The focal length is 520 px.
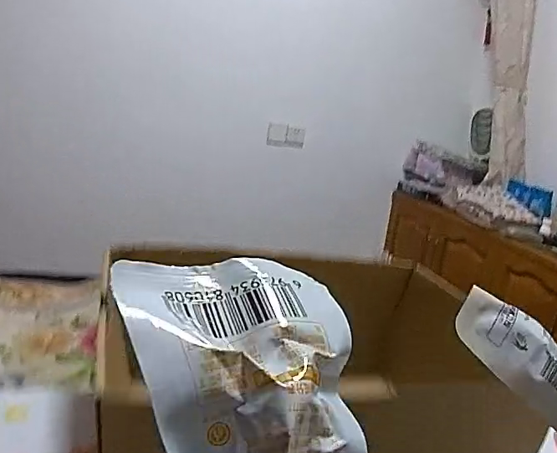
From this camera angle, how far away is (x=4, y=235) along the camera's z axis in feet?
6.252

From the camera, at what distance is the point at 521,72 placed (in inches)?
81.40

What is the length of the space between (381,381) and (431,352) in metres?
0.079

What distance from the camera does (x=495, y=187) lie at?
2.112m

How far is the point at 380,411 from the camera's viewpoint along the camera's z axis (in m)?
0.248

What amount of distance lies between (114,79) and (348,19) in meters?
1.037

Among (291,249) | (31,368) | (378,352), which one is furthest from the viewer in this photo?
(291,249)

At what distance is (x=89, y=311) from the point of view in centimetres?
118.9

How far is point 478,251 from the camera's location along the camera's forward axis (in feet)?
6.179

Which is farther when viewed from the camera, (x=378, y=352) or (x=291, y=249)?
(x=291, y=249)

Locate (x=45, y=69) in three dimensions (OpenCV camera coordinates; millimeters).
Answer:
(-878, -657, 1814)

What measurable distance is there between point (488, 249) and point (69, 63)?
1.741 m

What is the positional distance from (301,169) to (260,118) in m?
0.299

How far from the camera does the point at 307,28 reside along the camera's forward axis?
2.137 meters

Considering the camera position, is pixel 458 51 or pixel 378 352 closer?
pixel 378 352

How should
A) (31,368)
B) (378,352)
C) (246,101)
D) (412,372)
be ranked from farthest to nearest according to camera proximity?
(246,101) → (31,368) → (378,352) → (412,372)

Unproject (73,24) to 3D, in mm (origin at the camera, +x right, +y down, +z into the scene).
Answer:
(-768, -834, 1807)

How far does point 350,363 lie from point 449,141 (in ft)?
7.337

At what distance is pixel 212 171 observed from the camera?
215.9cm

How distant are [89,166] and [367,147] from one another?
4.045 feet

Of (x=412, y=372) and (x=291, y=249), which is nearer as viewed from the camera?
(x=412, y=372)

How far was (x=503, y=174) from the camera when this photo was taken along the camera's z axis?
210.5 cm

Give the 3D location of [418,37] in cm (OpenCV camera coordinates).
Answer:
(67.1, -94.1, 232.1)
